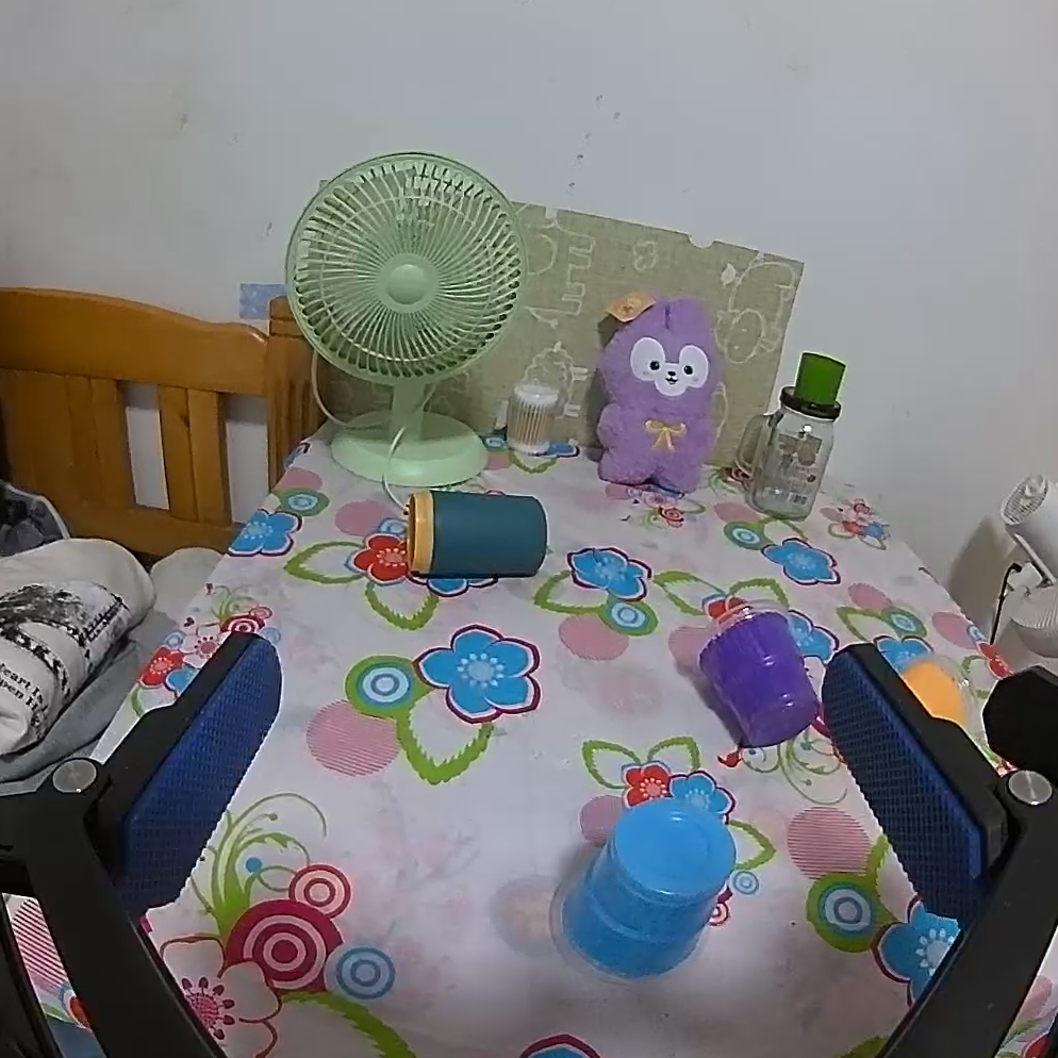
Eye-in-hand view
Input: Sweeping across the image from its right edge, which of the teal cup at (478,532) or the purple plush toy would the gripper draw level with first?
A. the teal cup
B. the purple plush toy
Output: B.
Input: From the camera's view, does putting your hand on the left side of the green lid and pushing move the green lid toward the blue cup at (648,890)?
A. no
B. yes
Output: A.
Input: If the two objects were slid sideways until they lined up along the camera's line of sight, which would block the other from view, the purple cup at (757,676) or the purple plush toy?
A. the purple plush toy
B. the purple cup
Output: B.
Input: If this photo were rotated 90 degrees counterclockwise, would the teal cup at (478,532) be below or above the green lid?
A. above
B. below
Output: B.
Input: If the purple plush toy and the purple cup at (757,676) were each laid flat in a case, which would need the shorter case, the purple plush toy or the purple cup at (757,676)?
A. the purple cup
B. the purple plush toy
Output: A.
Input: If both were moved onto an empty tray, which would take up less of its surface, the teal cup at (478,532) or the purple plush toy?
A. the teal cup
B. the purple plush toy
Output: A.
